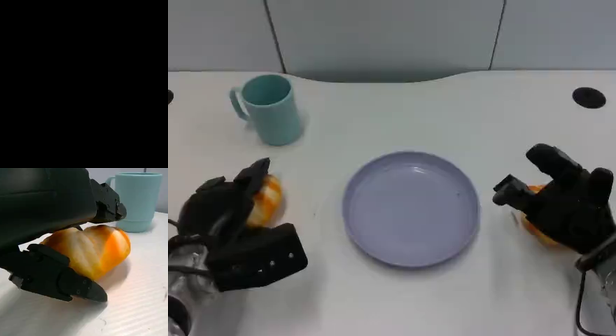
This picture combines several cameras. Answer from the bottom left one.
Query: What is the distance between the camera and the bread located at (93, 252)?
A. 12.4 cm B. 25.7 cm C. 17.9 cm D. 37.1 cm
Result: A. 12.4 cm
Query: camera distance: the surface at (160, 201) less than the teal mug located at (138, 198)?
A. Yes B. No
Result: B. No
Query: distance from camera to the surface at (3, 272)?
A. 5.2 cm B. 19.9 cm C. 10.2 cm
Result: B. 19.9 cm
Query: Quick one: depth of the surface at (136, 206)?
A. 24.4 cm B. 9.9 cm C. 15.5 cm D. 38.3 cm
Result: A. 24.4 cm
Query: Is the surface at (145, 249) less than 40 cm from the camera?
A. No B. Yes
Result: B. Yes
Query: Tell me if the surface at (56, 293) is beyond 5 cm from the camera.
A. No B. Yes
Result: B. Yes
